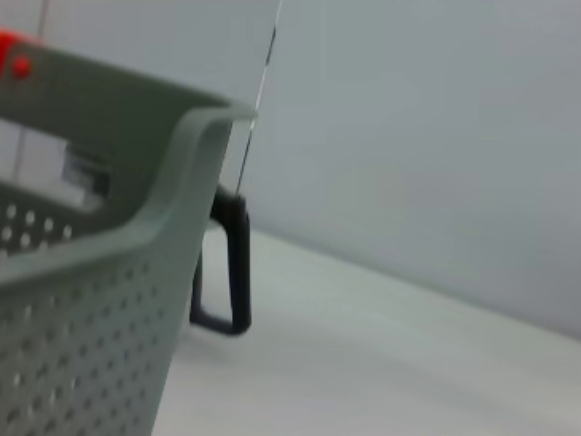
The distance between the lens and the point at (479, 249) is 36 inches.
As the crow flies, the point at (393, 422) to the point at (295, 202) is 16 inches.
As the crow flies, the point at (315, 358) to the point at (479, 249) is 12 inches.
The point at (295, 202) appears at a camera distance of 39 inches.
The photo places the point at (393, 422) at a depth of 24 inches.
